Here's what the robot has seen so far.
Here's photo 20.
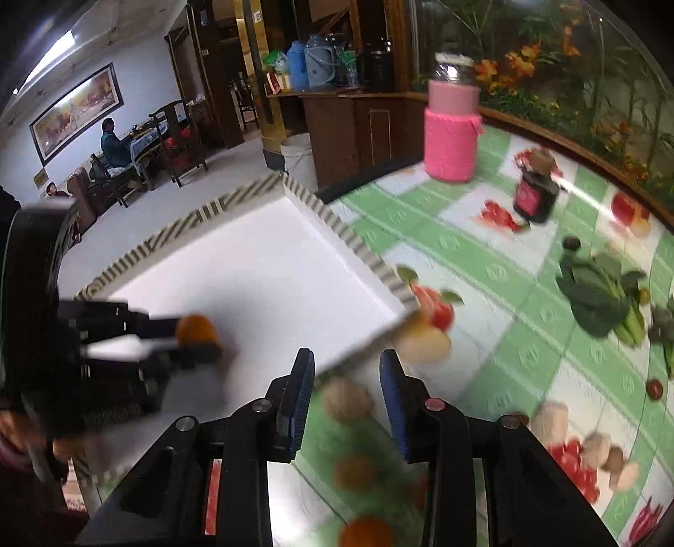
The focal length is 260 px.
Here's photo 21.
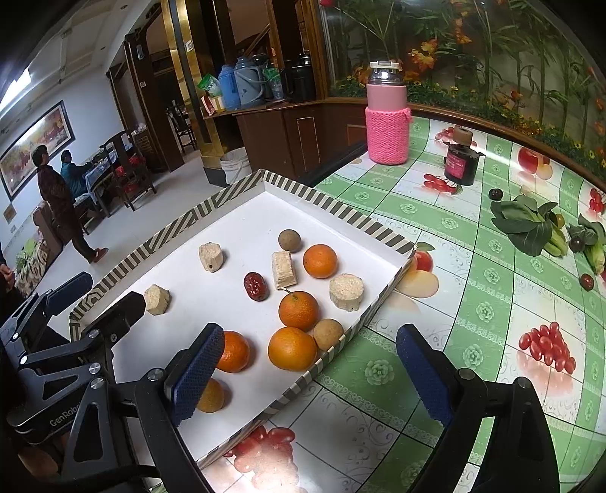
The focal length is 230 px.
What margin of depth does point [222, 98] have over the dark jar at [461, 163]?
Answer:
Roughly 40.1 inches
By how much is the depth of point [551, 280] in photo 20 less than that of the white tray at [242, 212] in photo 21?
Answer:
3.4 inches
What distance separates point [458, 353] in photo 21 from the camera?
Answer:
Roughly 6.0 inches
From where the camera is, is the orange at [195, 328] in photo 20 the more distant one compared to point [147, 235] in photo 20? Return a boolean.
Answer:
False
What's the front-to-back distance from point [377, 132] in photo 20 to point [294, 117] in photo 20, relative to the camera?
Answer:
Roughly 18.7 inches
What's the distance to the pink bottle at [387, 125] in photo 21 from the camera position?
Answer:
Roughly 12.5 inches
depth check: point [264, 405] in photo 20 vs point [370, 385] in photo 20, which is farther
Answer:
Point [370, 385] in photo 20
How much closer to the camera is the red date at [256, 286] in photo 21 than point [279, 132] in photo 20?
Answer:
61.3 inches
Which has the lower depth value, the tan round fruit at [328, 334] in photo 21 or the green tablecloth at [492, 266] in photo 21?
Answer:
The tan round fruit
